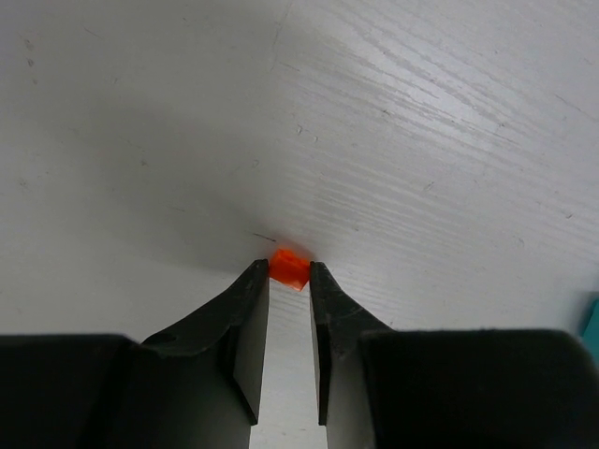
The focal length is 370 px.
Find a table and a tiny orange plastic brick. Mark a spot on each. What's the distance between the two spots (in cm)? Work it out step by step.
Table: at (421, 140), depth ≈ 13.5 cm
Tiny orange plastic brick: at (291, 269), depth ≈ 14.6 cm
Difference across the image ≈ 6.9 cm
Depth difference = 14.6 - 13.5 = 1.1 cm
Straight-line distance = √(difference across the image² + depth difference²) = √(6.9² + 1.1²) = 7.0 cm
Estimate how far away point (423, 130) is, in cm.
13.4
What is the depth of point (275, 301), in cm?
15.8
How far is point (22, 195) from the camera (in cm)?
13.2
